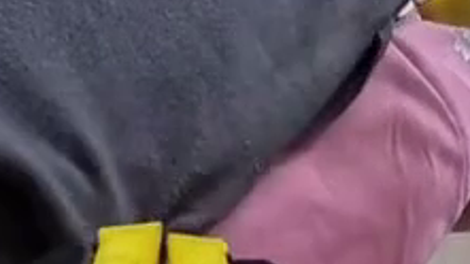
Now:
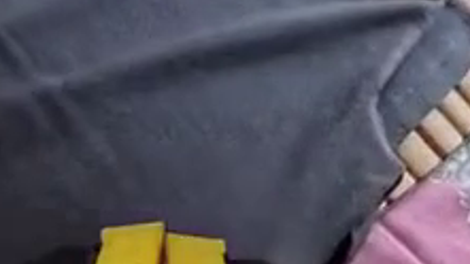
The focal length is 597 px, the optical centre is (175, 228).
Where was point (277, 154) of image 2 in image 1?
out of view
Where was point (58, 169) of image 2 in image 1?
out of view
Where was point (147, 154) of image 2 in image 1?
out of view
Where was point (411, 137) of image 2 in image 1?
out of view
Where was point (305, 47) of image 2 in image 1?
out of view
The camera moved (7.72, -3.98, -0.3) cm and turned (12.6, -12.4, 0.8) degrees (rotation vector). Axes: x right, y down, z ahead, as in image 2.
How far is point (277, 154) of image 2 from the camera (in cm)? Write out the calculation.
In image 1: out of view, so can't triangulate
Depth by eye ~ 29.2 cm
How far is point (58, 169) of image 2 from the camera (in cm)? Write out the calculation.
In image 1: out of view, so can't triangulate
Depth by eye ~ 26.5 cm
